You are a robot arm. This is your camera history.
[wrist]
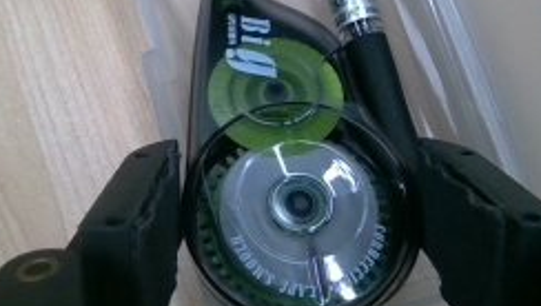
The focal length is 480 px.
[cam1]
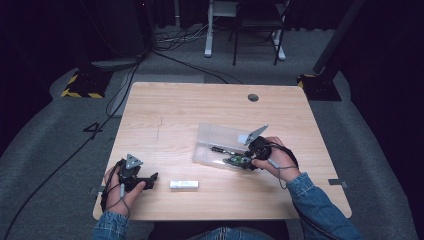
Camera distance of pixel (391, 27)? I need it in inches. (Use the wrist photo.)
I'd estimate 5.3 in.

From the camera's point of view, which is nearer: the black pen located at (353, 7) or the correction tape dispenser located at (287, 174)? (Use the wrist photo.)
Going with the correction tape dispenser.

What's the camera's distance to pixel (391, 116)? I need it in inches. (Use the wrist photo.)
Somewhere near 3.9 in.

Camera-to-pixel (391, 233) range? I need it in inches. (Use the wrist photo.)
Approximately 3.4 in.

